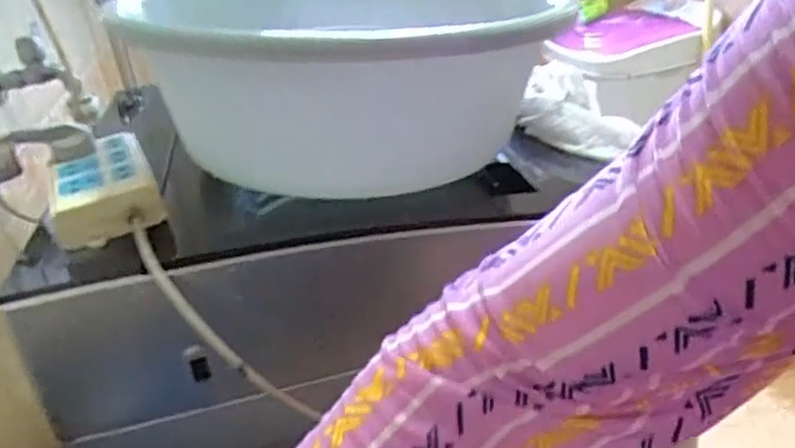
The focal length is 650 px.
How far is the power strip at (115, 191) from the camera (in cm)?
53.2
